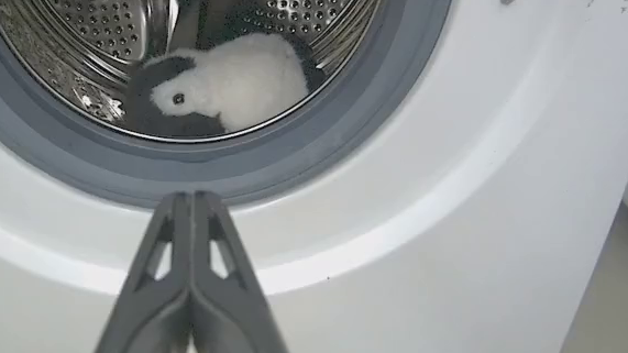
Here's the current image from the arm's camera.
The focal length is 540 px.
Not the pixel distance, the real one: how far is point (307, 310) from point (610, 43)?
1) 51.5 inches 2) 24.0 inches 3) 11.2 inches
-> 3
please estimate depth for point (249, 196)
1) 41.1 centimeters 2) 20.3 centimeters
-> 1
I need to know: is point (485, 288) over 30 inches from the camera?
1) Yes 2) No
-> 2
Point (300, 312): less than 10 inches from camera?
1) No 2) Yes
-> 1
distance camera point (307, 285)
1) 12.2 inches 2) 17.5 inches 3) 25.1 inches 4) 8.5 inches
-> 2
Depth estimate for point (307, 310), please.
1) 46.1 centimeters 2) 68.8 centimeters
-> 1
